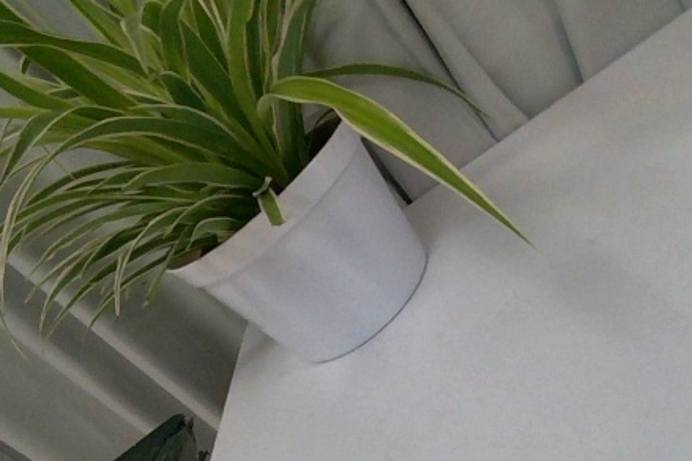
Suppose someone pokes the green plant so it slides right in the picture; does it go away from the centre or toward the centre of the frame?
=> toward the centre
Which side of the photo is the green plant not on, right or left?
=> right
